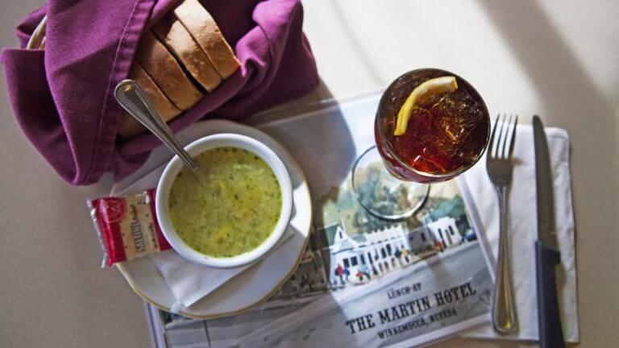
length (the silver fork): 19.3 cm
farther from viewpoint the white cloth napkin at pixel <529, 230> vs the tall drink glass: the white cloth napkin
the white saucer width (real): 16.7 cm
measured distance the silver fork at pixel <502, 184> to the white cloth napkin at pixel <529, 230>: 4.9 cm
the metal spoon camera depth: 48.1 cm
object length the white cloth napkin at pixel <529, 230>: 19.2 cm
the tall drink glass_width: 7.9 cm
